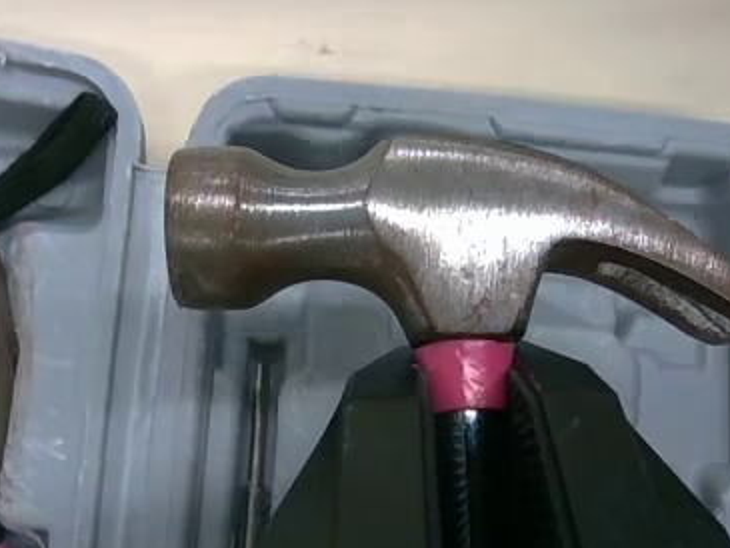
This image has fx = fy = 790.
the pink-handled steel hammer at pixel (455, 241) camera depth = 3.6 inches
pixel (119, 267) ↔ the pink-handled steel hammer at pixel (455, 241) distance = 3.1 inches
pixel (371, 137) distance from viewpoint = 5.9 inches
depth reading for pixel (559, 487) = 2.6 inches
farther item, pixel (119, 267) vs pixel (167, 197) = Pixel (119, 267)
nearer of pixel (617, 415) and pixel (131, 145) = Pixel (617, 415)
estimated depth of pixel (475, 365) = 3.5 inches
